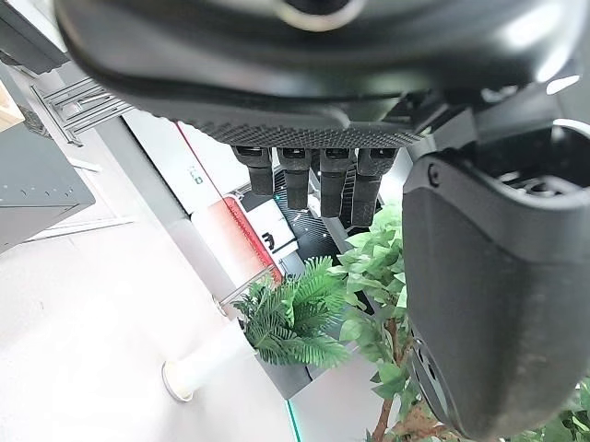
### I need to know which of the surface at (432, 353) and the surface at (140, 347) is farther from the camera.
the surface at (140, 347)

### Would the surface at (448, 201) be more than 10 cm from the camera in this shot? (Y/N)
N

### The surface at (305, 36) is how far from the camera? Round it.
5 cm

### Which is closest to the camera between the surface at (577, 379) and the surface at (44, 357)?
the surface at (577, 379)

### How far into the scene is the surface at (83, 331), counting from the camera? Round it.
109 cm

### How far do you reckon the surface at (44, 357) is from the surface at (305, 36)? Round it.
126 cm

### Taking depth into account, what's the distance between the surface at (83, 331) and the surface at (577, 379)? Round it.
145 cm

